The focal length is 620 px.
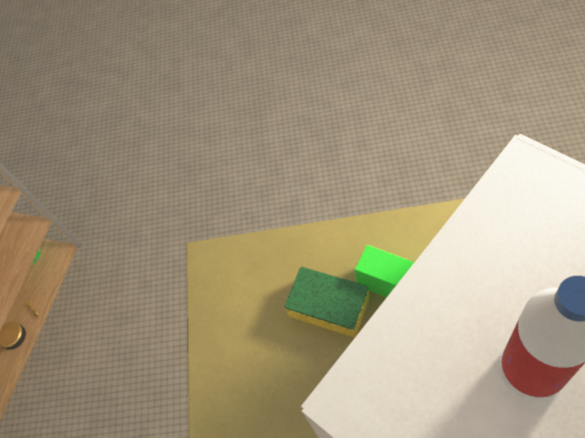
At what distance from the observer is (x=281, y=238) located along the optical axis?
1.00 m

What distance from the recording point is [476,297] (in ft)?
2.12

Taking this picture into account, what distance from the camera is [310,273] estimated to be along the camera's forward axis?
0.92m

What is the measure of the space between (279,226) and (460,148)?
638mm

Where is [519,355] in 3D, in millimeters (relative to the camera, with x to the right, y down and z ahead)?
(190, 114, 523)

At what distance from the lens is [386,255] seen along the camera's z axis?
89.5 centimetres

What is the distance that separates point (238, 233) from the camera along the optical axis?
1988mm

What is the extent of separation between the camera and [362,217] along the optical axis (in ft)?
3.29

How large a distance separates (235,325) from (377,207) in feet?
3.58

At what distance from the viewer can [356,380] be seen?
0.62 metres

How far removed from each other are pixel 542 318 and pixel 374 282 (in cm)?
43.5

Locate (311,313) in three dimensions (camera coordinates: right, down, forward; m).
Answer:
(0.027, 0.137, 0.893)

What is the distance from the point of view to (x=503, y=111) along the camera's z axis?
2060 mm

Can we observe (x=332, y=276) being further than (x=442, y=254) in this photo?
Yes

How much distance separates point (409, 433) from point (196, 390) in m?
0.41

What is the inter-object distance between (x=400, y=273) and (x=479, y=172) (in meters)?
1.19

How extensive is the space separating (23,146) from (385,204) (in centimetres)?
138.8

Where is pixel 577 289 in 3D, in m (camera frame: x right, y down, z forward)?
(0.200, 0.050, 0.441)

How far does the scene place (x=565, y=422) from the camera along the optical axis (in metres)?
0.57
